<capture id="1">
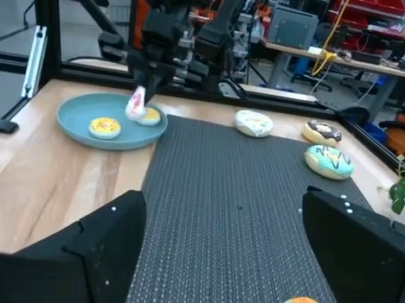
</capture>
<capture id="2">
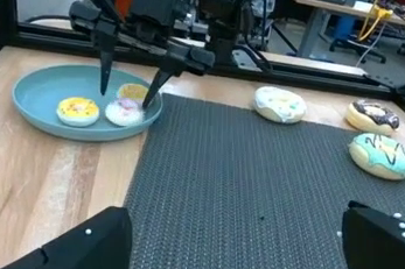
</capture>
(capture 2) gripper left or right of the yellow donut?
right
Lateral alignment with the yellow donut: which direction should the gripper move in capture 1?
left
